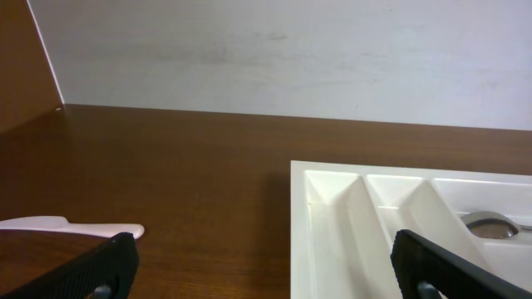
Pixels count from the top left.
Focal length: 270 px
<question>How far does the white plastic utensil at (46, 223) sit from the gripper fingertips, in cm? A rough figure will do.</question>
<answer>approx. 35 cm</answer>
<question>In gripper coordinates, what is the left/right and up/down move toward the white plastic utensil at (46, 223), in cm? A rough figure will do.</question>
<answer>left 26 cm, then down 15 cm</answer>
